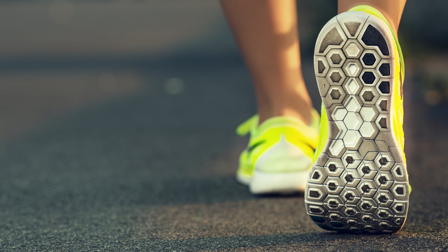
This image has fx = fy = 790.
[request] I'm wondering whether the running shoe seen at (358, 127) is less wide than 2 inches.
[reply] No
